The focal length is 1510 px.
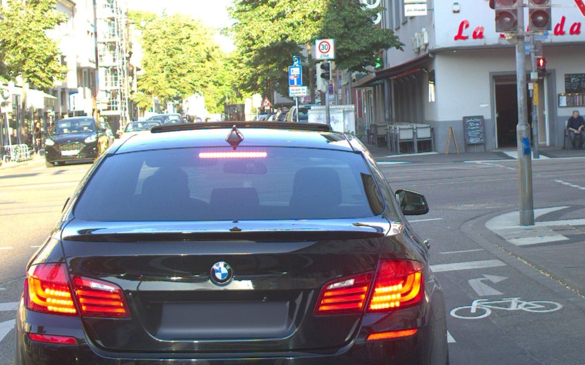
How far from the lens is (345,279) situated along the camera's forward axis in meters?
5.71

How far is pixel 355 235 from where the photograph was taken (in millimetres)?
5648

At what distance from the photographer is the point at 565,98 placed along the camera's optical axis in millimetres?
46952

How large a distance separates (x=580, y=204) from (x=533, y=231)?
4.25 metres

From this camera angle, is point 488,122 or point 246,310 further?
point 488,122

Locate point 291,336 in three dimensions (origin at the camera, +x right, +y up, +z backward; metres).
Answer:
(0.00, -0.58, -5.74)

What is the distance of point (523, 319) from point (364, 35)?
39489 millimetres

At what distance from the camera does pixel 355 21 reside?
164ft

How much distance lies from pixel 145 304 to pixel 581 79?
42212 mm

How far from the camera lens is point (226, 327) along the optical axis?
580cm

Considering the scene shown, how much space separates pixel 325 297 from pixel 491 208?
16.1 m

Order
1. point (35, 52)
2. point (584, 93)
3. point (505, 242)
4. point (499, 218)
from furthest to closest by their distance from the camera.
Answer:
point (35, 52) > point (584, 93) > point (499, 218) > point (505, 242)

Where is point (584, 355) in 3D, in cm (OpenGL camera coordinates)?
(176, -104, -913)

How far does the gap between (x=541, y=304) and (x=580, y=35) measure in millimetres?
36395

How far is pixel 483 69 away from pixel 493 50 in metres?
0.65

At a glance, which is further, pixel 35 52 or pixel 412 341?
pixel 35 52

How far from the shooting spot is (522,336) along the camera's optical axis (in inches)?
396

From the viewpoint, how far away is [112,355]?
5.70 metres

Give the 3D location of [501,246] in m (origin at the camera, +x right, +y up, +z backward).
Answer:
(2.26, -0.69, -16.29)

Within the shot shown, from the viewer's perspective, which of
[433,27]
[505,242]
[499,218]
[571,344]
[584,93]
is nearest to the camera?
[571,344]

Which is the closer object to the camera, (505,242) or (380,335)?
(380,335)

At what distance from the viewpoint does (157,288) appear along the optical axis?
19.0 ft

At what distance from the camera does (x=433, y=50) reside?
51819 mm
